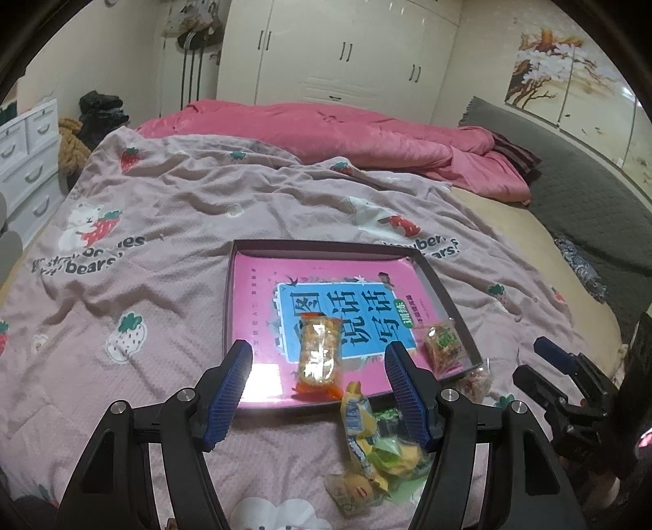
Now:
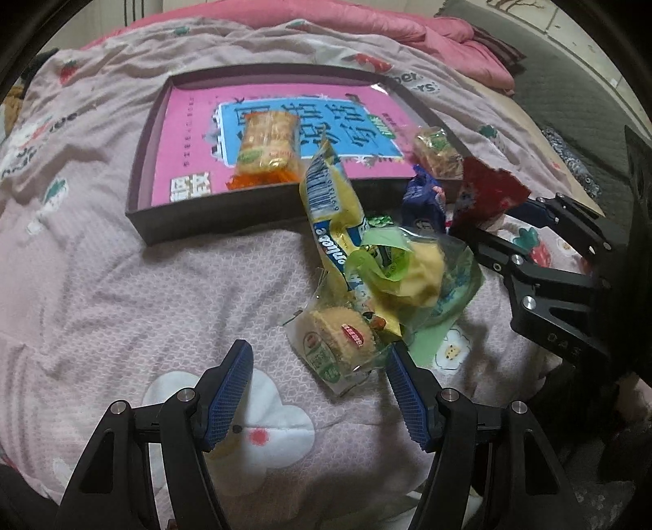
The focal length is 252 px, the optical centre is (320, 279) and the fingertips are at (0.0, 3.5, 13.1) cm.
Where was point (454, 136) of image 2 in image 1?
[461, 320]
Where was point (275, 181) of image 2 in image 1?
[325, 397]
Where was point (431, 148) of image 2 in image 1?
[438, 344]
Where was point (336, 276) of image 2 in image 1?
[356, 462]
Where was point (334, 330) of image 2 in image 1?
[352, 490]
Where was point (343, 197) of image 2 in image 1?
[366, 423]
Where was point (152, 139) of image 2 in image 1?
[228, 323]
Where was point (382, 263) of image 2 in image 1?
[382, 457]
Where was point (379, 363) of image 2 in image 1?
[374, 502]
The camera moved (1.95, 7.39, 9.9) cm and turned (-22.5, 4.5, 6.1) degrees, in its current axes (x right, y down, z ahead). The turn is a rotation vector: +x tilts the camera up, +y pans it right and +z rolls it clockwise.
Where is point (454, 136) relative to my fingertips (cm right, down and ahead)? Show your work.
Same point in image 1: (461, 320)
Lens distortion: too large to triangulate
Depth ≈ 22.2 cm
Right of the camera ≈ 15.1 cm
Down from the camera ≈ -16.1 cm
Offset = (right, down, depth) − fingertips = (15.1, -16.1, 22.2) − (0.0, 3.5, 13.1) = (15.1, -19.6, 9.1) cm
If I closed now, would that point be between the fingertips? no
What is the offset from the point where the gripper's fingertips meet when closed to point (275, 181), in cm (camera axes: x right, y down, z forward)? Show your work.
Same point in image 1: (325, 397)
Lens distortion: too large to triangulate
Depth ≈ 14.5 cm
Right of the camera ≈ -2.8 cm
Down from the camera ≈ -6.0 cm
Offset = (right, down, depth) − fingertips = (-2.8, -6.0, 14.5) − (0.0, 3.5, 13.1) = (-2.8, -9.5, 1.4) cm
If I closed now, would that point be between the fingertips? no
